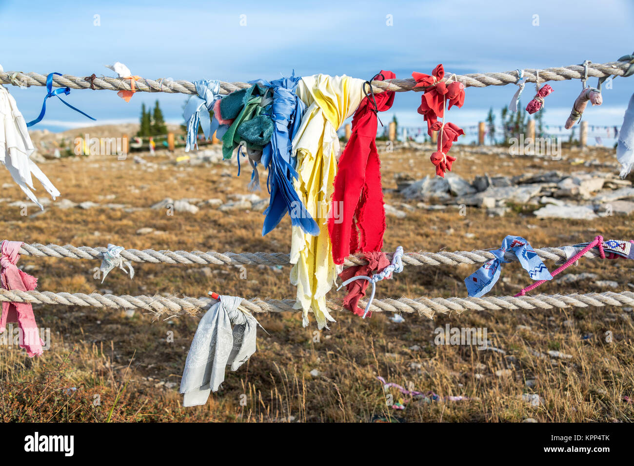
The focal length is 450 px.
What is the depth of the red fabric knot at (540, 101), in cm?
209.0
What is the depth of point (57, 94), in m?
2.383
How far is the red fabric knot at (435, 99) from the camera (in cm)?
205.3
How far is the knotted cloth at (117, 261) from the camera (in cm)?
247.7
